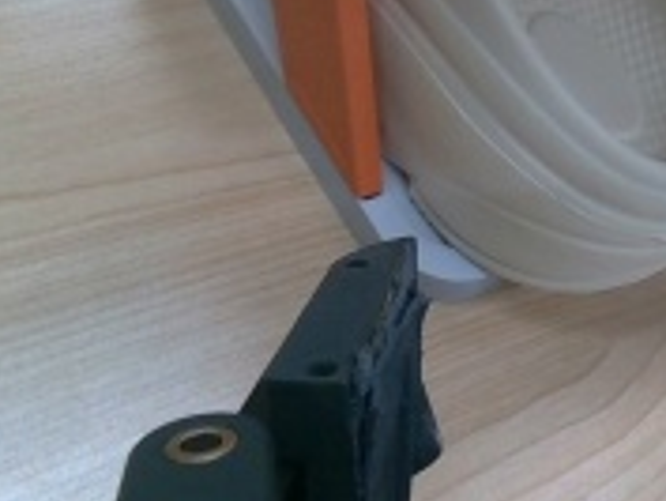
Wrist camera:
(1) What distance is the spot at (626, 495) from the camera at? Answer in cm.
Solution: about 19 cm
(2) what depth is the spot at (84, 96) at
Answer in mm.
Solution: about 216 mm
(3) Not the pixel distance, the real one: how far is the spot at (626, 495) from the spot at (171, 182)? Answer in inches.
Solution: about 5 in
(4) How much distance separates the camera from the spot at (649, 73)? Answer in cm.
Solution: about 20 cm
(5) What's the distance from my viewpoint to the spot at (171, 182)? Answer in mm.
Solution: about 210 mm
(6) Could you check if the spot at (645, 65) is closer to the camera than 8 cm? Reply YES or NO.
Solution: NO
